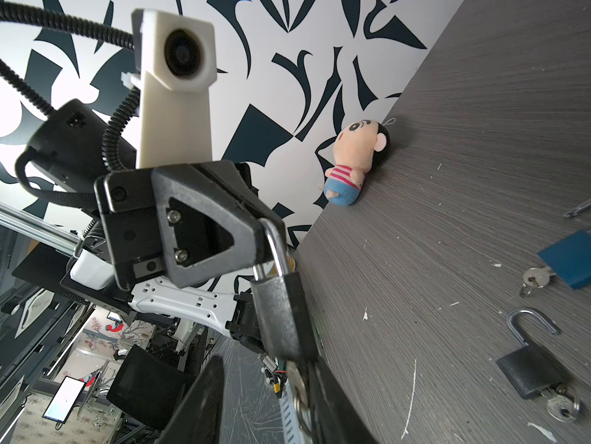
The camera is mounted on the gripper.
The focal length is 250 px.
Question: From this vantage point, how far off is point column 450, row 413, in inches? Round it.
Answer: 10 inches

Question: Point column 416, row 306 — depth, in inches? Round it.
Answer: 13 inches

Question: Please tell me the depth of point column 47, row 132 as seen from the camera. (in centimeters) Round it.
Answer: 15 centimeters

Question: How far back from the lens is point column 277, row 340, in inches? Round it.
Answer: 4 inches

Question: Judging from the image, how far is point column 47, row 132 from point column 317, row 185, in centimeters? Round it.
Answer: 62 centimeters

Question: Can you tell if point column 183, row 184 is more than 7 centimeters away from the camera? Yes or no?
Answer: yes

